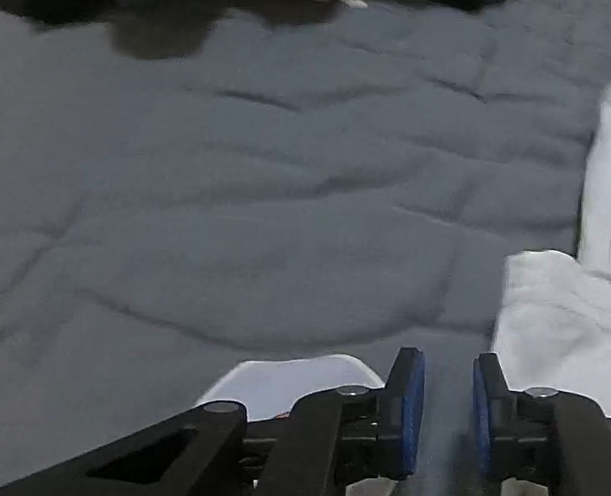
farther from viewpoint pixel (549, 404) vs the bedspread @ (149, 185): the bedspread @ (149, 185)
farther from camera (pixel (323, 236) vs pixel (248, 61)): pixel (248, 61)
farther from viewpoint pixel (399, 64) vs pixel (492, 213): pixel (399, 64)
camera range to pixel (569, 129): 0.324 m
